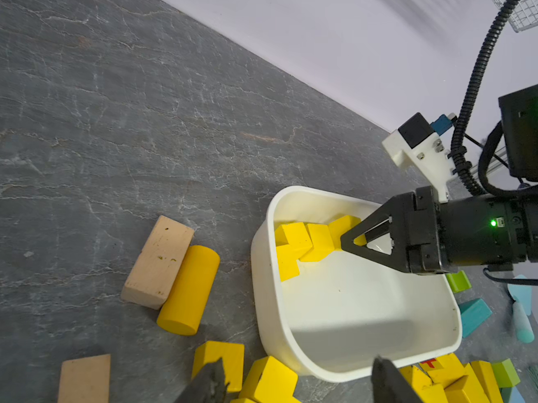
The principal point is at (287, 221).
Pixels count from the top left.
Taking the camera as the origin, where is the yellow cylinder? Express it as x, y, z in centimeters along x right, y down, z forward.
-7.9, 6.0, 20.2
